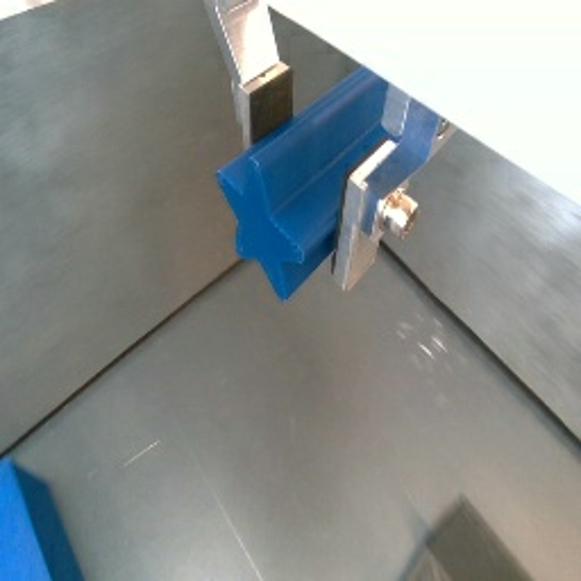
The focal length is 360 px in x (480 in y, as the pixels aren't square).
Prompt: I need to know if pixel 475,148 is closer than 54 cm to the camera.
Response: Yes

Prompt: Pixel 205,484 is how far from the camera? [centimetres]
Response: 27.8

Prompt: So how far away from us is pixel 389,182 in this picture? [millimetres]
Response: 103

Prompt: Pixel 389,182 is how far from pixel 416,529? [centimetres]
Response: 24.2

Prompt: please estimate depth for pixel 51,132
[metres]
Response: 0.274

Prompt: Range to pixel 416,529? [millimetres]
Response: 270

